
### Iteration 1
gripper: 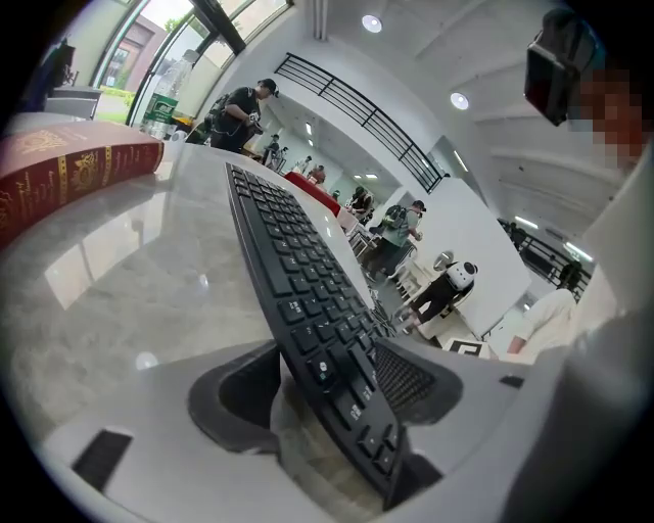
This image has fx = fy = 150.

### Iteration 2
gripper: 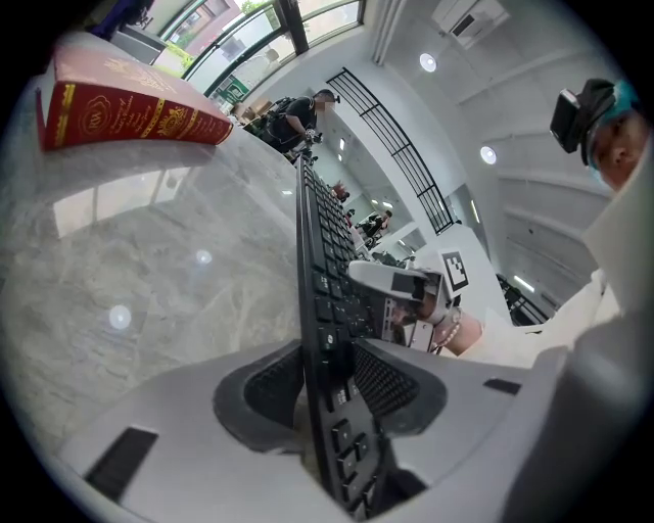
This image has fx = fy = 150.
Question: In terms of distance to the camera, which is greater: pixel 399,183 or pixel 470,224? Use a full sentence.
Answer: Checking pixel 399,183 against pixel 470,224, the farther from the camera turns out to be pixel 470,224.

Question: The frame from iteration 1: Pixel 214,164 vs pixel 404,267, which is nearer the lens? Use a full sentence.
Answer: Of pixel 214,164 and pixel 404,267, the shallower in depth is pixel 214,164.

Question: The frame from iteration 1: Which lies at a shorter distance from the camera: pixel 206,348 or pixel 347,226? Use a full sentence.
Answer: Of pixel 206,348 and pixel 347,226, the one in front from the camera's view is pixel 206,348.

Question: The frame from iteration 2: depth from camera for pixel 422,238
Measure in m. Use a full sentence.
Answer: From where the picture was taken, pixel 422,238 is about 5.13m away.

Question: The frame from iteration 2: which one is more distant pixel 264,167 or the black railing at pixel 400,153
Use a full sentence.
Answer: Of the pair pixel 264,167 and the black railing at pixel 400,153, the one farther out is the black railing at pixel 400,153.

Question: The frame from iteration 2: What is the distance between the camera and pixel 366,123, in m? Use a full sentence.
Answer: Relative to the camera, pixel 366,123 sits at a depth of 3.59m.

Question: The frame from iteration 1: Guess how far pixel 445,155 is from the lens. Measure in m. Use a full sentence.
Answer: Pixel 445,155 lies at roughly 4.53m from the camera.

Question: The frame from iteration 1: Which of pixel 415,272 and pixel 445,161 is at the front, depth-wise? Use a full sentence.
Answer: Measured from the camera, the closer of pixel 415,272 and pixel 445,161 is pixel 415,272.

